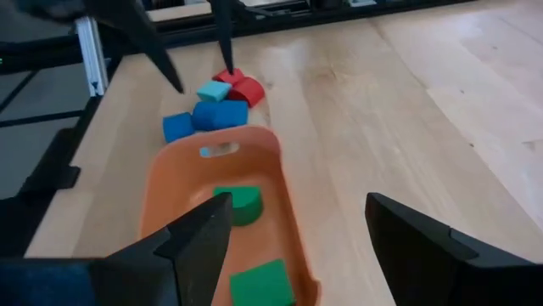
**Question:** A time-of-flight sensor at the camera times light round trips. Which gives the shorter round trip: the blue block near (212, 92) or the green half-round block near (248, 207)?
**Answer:** the green half-round block

**Question:** If the two were slid sideways, each keeping its distance from the camera, until they overlapped in the picture, which of the green half-round block near (248, 207) or the red block near (248, 89) would be partly hidden?
**Answer:** the red block

**Question:** To line up the gripper with the red block near (248, 89), which way, left or right, should the red block near (248, 89) be moved in the camera's view?
**Answer:** right

